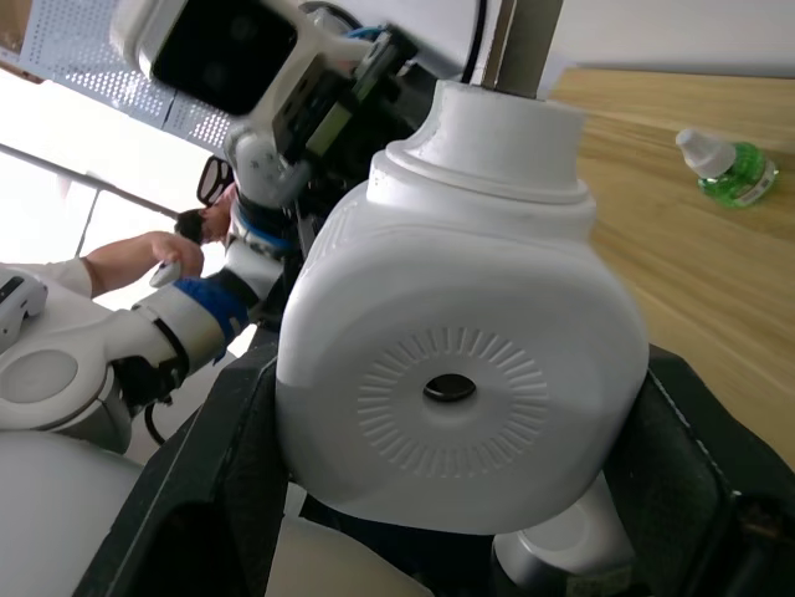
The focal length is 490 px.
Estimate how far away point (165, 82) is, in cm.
14.8
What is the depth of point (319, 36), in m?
0.173
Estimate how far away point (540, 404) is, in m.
0.076
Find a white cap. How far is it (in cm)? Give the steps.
Location: (711, 156)
Edge pixels: (681, 148), (731, 165)
Apparent span = sqrt((731 - 681)^2 + (165 - 148)^2) = 53 px
Physical span ≈ 3.6 cm
Depth = focal length * physical span / apparent span = 490 * 3.6 / 53 = 33.3 cm
